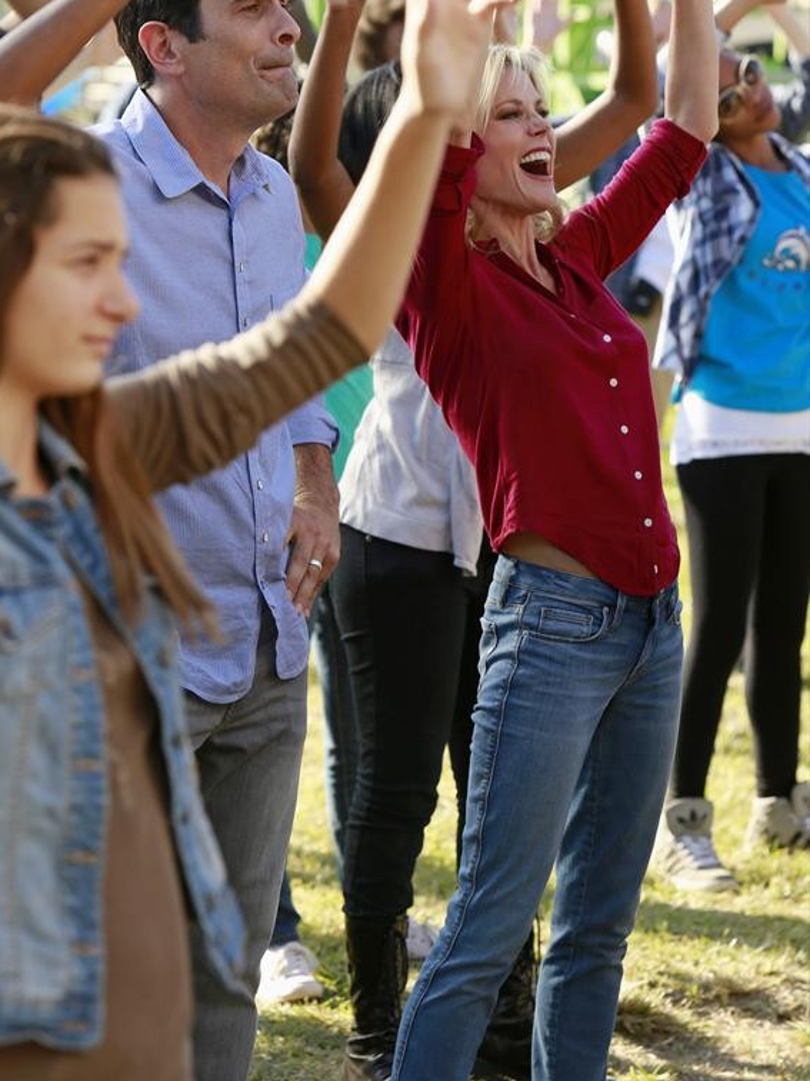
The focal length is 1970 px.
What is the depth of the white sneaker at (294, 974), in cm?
456.2
